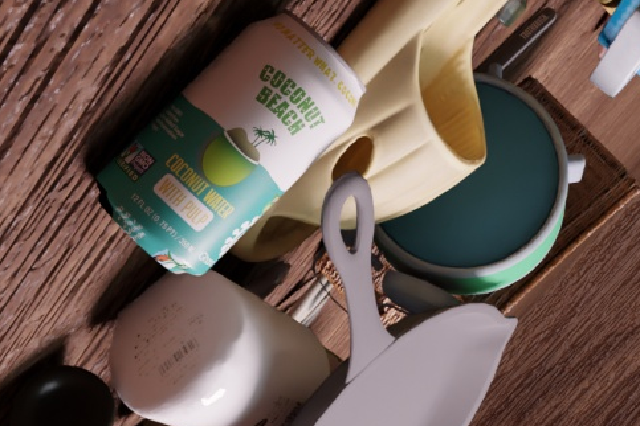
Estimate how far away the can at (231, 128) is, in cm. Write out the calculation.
Endpoints: (132, 240), (329, 44)
True span ≈ 10.7 cm
Span in the image = sqrt((329 - 132)^2 + (240 - 44)^2) = 278 px
Focal length ≈ 1220 px
Distance from the camera = focal length * true span / span in the image = 1220 * 10.7 / 278 = 47.0 cm
